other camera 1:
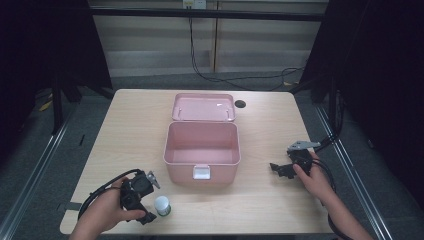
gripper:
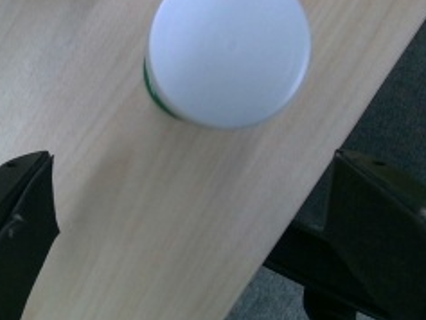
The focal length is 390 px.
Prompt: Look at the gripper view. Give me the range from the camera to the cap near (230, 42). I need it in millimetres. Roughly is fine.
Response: 90 mm.

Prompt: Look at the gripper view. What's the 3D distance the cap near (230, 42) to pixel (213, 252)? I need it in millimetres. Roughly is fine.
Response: 96 mm.

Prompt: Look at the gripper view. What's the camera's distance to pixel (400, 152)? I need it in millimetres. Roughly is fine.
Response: 244 mm.

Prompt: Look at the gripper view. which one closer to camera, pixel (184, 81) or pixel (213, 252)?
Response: Pixel (184, 81).

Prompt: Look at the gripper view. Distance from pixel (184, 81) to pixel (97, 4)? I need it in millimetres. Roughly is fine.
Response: 71 mm.

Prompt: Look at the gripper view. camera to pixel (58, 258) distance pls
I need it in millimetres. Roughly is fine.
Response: 146 mm.

